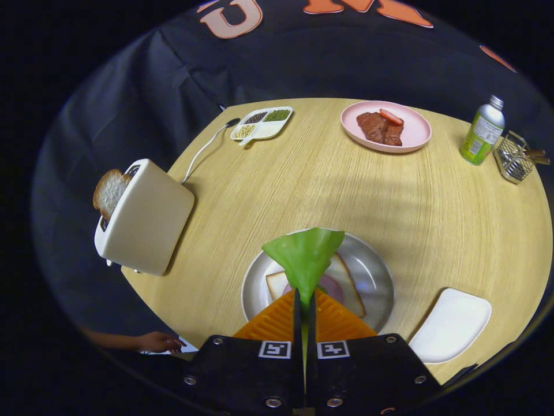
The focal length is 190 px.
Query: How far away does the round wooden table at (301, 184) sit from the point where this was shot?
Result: 33.1 centimetres.
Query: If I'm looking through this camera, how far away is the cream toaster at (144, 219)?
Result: 27.7 centimetres.
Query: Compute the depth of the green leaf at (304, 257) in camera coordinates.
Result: 14.0 centimetres.
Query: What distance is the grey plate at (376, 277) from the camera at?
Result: 19.5 centimetres.
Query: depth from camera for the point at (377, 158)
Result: 30.3 centimetres.
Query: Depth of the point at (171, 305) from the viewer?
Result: 30.1 centimetres.
